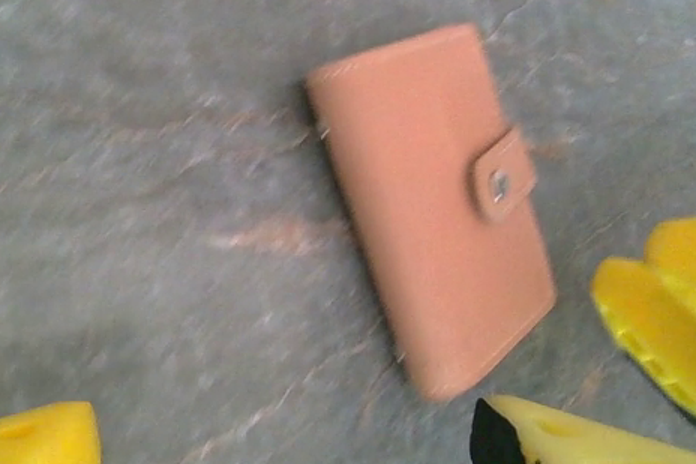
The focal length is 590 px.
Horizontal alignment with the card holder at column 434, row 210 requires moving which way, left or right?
Should be right.
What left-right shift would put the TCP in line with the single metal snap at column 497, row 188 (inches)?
Estimate: 2.7 inches right.
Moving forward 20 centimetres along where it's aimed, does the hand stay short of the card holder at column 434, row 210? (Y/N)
N
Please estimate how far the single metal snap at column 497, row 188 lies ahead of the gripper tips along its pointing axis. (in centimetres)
I'd say 10.5 centimetres.
